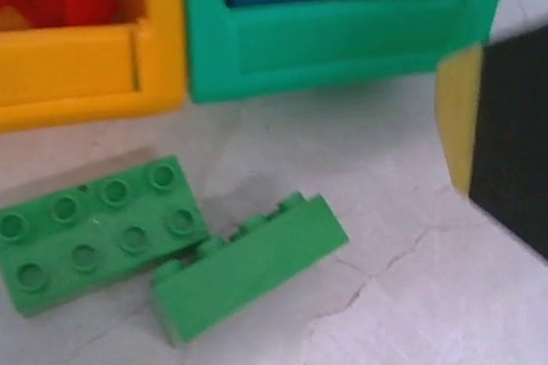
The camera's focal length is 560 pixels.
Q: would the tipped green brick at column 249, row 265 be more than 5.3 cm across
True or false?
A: false
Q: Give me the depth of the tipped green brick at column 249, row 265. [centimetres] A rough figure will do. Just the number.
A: 17
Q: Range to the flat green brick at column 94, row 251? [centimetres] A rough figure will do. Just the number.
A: 17
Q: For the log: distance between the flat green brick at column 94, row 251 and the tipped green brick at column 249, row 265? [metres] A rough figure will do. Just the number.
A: 0.05
